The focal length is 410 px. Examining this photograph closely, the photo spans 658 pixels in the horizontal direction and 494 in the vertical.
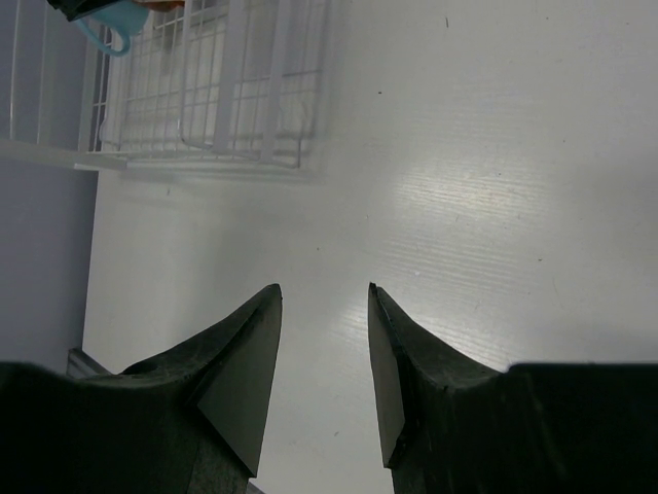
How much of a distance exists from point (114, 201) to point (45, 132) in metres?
0.134

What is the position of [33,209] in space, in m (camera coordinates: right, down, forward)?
(-0.497, -0.058, 0.653)

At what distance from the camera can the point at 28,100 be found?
0.575 m

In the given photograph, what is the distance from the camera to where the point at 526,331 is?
0.291 metres

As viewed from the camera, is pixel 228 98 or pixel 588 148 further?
pixel 228 98

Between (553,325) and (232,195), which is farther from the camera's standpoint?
(232,195)

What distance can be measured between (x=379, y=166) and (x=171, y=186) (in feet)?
1.087

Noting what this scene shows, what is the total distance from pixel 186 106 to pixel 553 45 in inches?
17.46

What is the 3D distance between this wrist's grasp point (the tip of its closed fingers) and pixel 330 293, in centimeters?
24.8

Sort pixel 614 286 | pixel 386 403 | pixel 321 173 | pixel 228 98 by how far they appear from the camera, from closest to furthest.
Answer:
1. pixel 386 403
2. pixel 614 286
3. pixel 228 98
4. pixel 321 173

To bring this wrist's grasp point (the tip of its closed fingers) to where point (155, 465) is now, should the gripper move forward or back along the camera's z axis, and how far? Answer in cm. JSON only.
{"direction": "back", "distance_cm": 9.1}

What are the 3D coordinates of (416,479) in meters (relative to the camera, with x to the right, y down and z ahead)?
(0.014, 0.042, 0.071)

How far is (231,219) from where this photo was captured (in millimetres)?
483

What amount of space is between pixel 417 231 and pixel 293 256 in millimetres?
142

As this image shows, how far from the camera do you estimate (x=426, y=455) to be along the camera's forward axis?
0.061 meters

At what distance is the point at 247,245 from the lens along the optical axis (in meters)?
0.466

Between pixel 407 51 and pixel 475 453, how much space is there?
14.34 inches

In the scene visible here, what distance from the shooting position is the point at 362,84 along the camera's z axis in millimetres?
377

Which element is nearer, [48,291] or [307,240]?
[307,240]

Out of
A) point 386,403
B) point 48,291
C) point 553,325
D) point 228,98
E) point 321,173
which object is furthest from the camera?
point 48,291

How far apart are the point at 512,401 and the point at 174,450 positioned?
5.0 centimetres

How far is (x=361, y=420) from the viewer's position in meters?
0.372

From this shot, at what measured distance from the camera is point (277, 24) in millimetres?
444

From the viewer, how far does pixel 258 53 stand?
0.460 meters

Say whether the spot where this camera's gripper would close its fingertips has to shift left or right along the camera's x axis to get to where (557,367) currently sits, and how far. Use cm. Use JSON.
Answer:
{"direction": "right", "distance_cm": 2.4}

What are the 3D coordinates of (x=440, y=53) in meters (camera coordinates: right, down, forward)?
(0.086, -0.159, 0.332)

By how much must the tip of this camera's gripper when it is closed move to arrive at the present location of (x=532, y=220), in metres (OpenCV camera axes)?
(0.146, -0.036, 0.141)
